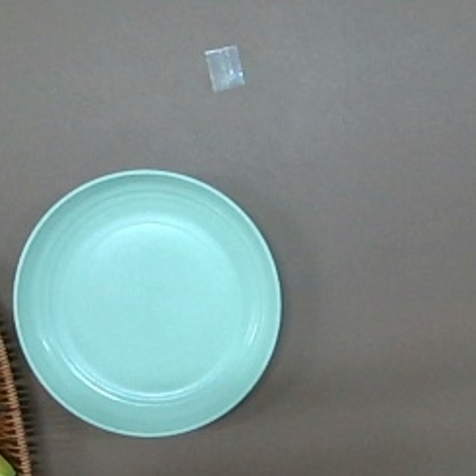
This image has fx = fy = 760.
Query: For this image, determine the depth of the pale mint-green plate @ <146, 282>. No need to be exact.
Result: Roughly 57 cm from the viewpoint.
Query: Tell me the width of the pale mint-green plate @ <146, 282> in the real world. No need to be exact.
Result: About 20 cm, judging by the image.
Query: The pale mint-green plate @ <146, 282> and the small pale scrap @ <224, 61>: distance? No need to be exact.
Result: Somewhere around 17 cm.
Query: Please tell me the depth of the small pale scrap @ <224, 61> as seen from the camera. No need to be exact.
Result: It's about 55 cm away.
